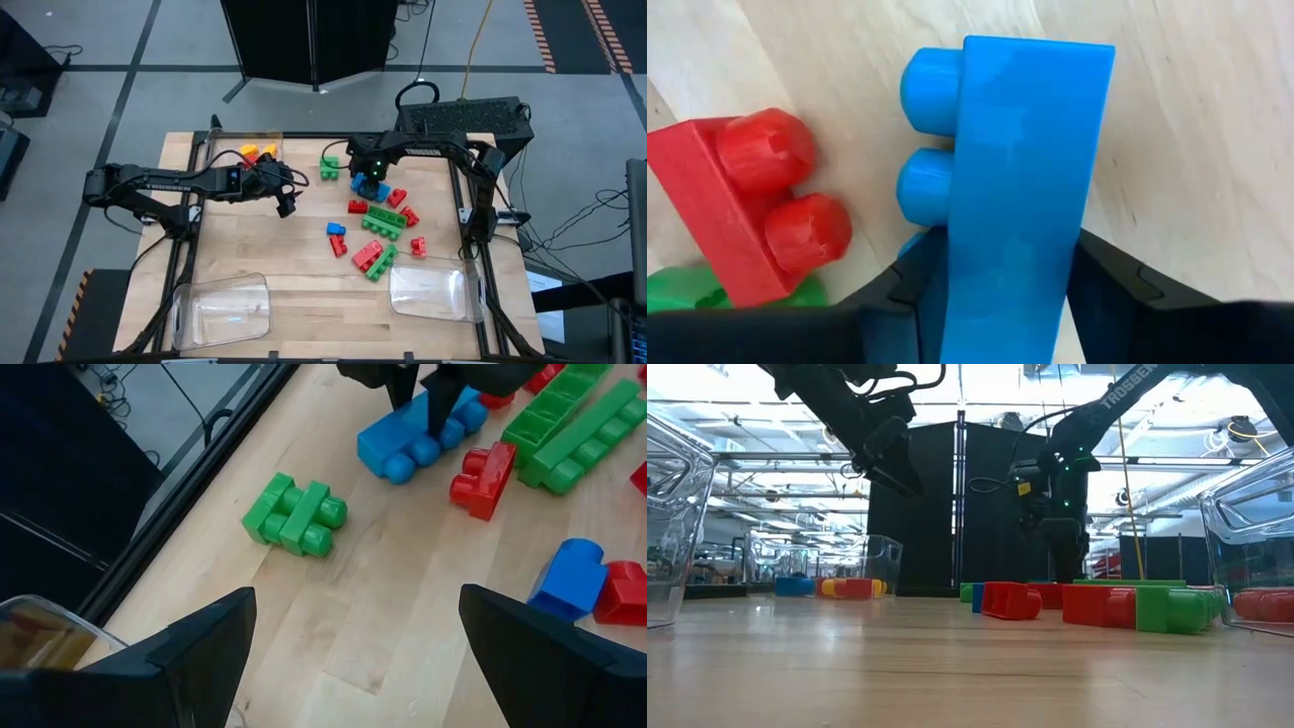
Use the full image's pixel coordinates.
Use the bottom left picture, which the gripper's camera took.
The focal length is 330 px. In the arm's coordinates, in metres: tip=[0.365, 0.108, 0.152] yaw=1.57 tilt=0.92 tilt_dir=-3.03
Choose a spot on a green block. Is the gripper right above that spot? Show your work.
Green block: at (294, 516)
Going straight down, the gripper lands at: (373, 688)
Offset right in the picture ≈ -0.057 m
Offset up in the picture ≈ 0.138 m
Picture right, in the arm's axes = (cos(yaw), sin(yaw)) = (cos(1.57), sin(1.57)) = (0.001, 1.000)
Picture up, in the arm's axes = (-sin(yaw), cos(yaw)) = (-1.000, 0.001)
Move = offset right × picture right + offset up × picture up = -0.057 × (0.001, 1.000) + 0.138 × (-1.000, 0.001) = (-0.138, -0.057) m
New position = tip + move = (0.365, 0.108) + (-0.138, -0.057) = (0.227, 0.051) m
Distance to move = √((-0.138)² + (-0.057)²) = 0.149 m
Lined up (within 0.02 m)? 0.149 ≥ 0.02, so no
